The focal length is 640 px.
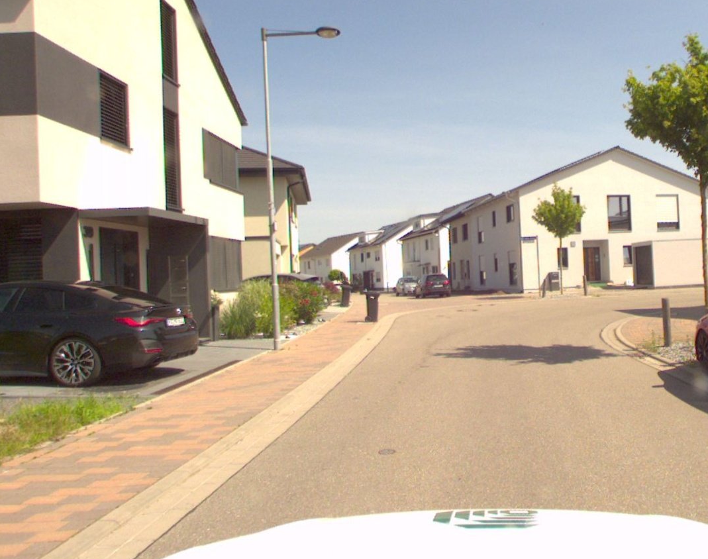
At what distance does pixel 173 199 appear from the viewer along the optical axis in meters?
16.9

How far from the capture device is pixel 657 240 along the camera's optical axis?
121ft

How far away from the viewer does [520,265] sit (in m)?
36.7

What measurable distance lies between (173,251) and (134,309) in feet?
18.6

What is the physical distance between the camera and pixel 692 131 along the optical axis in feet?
30.3

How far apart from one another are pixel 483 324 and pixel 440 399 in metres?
10.7

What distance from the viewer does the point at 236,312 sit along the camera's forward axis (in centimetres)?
1614

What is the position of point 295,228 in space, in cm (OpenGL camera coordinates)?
(-275, 269, -3492)

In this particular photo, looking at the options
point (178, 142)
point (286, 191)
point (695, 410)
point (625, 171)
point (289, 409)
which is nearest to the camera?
point (695, 410)

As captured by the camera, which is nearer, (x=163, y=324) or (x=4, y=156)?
(x=163, y=324)

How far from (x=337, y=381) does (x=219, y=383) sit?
169 centimetres

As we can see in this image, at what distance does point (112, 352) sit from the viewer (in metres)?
9.45

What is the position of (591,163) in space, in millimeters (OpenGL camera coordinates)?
(14488, 6964, -36773)

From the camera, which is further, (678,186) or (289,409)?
(678,186)

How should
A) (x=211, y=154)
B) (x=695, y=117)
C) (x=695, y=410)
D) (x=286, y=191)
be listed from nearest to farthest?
(x=695, y=410)
(x=695, y=117)
(x=211, y=154)
(x=286, y=191)

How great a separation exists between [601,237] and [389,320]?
70.1ft

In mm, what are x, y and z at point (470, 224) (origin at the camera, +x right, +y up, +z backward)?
(9180, 4153, -48059)

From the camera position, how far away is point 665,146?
33.8 feet

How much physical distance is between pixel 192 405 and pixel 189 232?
24.9 feet

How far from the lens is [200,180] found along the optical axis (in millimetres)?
18138

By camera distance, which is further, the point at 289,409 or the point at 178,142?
the point at 178,142

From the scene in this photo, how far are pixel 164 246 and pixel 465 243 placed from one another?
37593 millimetres

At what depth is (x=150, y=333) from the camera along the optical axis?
959 cm
